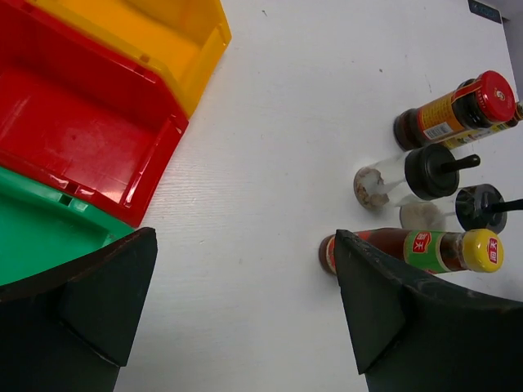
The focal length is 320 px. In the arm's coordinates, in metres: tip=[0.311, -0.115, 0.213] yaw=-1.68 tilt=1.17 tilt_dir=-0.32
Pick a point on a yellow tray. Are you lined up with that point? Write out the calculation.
Yellow tray: pixel (178, 38)
Spot straight below the gripper: (166, 257)
Error right in the image ≈ -0.005 m, after correcting for the viewing angle (in raw pixels, the point is right of the landing spot)
Error up in the image ≈ 0.248 m
Image right, in the arm's axes = (cos(yaw), sin(yaw)) = (cos(-1.68), sin(-1.68)) = (-0.109, -0.994)
Image up, in the arm's axes = (-sin(yaw), cos(yaw)) = (0.994, -0.109)
Move = error right × image right + error up × image up = -0.005 × (-0.109, -0.994) + 0.248 × (0.994, -0.109) = (0.247, -0.022) m
Goal = tip + move = (0.311, -0.115) + (0.247, -0.022) = (0.558, -0.137) m
Distance to move = √(0.247² + (-0.022)²) = 0.248 m
Lined up (within 0.02 m)? 0.248 ≥ 0.02, so no
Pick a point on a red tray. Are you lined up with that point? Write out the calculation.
Red tray: pixel (93, 126)
Spot straight below the gripper: (166, 257)
Error right in the image ≈ -0.080 m
Error up in the image ≈ 0.126 m
Image right, in the arm's axes = (cos(yaw), sin(yaw)) = (cos(-1.68), sin(-1.68)) = (-0.109, -0.994)
Image up, in the arm's axes = (-sin(yaw), cos(yaw)) = (0.994, -0.109)
Move = error right × image right + error up × image up = -0.080 × (-0.109, -0.994) + 0.126 × (0.994, -0.109) = (0.134, 0.066) m
Goal = tip + move = (0.311, -0.115) + (0.134, 0.066) = (0.445, -0.049) m
Distance to move = √(0.134² + 0.066²) = 0.149 m
Lined up (within 0.02 m)? 0.149 ≥ 0.02, so no
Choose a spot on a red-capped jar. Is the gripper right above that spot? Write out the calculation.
Red-capped jar: pixel (482, 104)
Spot straight below the gripper: (166, 257)
Error right in the image ≈ 0.327 m
Error up in the image ≈ 0.178 m
Image right, in the arm's axes = (cos(yaw), sin(yaw)) = (cos(-1.68), sin(-1.68)) = (-0.109, -0.994)
Image up, in the arm's axes = (-sin(yaw), cos(yaw)) = (0.994, -0.109)
Move = error right × image right + error up × image up = 0.327 × (-0.109, -0.994) + 0.178 × (0.994, -0.109) = (0.141, -0.344) m
Goal = tip + move = (0.311, -0.115) + (0.141, -0.344) = (0.452, -0.459) m
Distance to move = √(0.141² + (-0.344)²) = 0.372 m
Lined up (within 0.02 m)? 0.372 ≥ 0.02, so no
